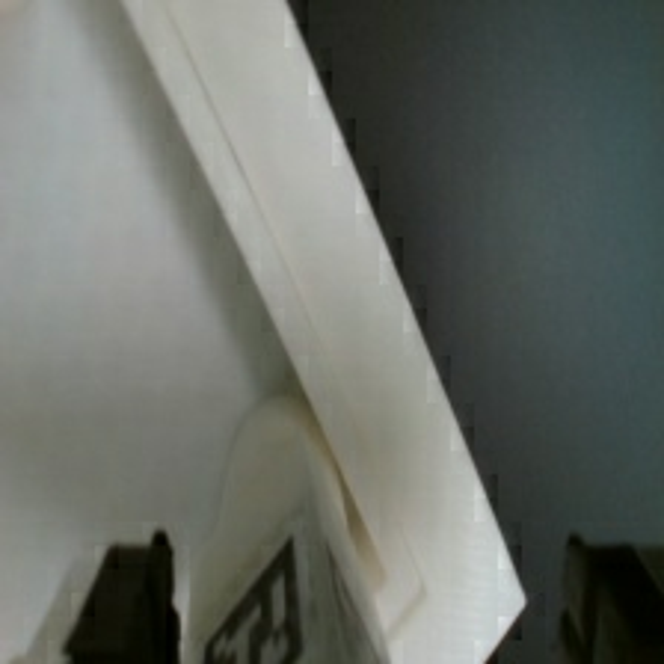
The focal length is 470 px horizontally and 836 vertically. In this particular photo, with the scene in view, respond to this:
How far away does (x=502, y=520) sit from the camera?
153 millimetres

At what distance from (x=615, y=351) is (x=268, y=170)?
4.63 inches

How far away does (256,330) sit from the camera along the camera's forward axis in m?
0.130

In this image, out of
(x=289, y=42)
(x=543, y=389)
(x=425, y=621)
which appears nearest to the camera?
(x=289, y=42)

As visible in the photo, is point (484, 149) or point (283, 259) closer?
point (283, 259)

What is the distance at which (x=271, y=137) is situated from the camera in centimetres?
10.1

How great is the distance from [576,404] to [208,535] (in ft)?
0.383

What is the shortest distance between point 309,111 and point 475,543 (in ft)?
0.239

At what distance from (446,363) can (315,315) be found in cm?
5.4

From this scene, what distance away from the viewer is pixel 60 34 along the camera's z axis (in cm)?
11.6

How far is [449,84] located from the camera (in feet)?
0.439

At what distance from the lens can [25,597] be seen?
0.429 ft

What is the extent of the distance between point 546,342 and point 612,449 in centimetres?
3.3

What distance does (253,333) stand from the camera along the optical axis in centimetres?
13.0

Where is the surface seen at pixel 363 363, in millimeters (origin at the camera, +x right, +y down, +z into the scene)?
(6, 5, 110)

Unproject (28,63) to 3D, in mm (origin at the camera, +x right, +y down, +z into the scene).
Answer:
(-76, -37, 116)

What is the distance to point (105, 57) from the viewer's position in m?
0.118

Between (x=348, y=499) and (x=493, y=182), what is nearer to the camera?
(x=348, y=499)

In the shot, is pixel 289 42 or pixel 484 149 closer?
pixel 289 42

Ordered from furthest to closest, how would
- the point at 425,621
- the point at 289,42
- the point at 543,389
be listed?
the point at 543,389
the point at 425,621
the point at 289,42

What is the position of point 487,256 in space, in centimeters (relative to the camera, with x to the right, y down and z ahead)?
(4.6, -1.2, 14.2)

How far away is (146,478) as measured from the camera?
0.131 metres
